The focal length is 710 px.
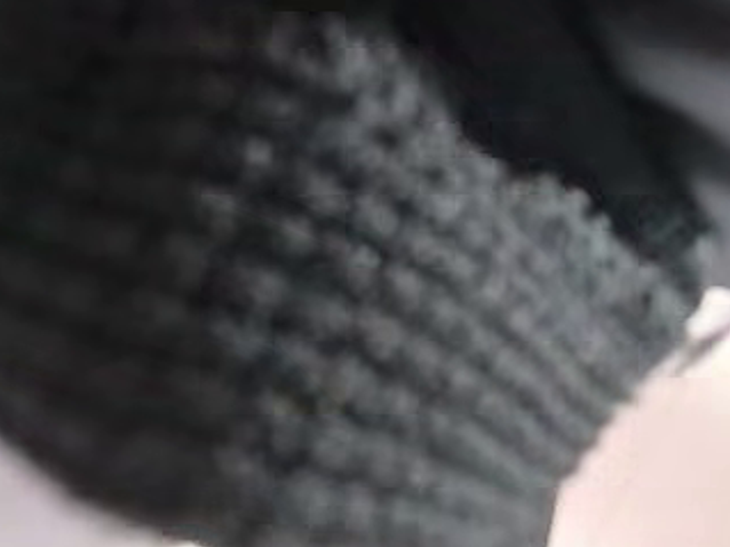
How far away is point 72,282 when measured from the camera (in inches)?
3.14

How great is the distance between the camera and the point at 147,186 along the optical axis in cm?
7.8

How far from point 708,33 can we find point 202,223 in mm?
55

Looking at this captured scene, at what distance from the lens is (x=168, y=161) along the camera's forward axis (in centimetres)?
7.7

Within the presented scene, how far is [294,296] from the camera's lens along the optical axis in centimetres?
9.5

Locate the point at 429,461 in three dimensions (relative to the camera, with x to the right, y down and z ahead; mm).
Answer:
(9, 27, 101)

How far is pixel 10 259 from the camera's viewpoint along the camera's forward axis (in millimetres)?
77

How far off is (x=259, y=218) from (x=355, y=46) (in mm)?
25

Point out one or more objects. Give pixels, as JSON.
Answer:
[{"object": "black knitted cuff", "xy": [232, 351]}]

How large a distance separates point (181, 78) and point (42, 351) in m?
0.036

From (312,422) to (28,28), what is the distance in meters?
0.057

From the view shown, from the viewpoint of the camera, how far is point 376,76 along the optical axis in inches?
3.10

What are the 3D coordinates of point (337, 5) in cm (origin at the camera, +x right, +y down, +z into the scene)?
(-0.3, -2.7, 7.6)

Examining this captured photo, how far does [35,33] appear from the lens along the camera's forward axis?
0.080m

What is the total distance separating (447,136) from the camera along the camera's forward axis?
8.0cm
